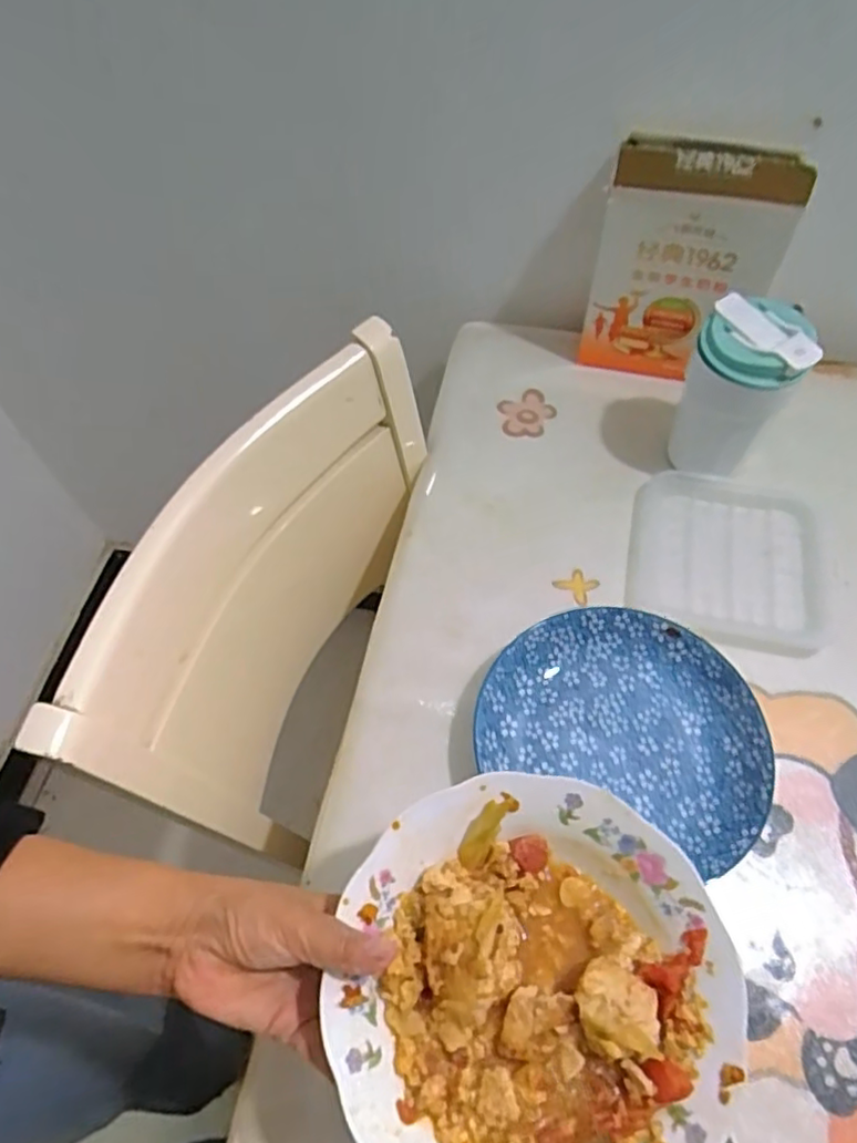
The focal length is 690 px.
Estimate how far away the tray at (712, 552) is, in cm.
58.1
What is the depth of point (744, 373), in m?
0.54
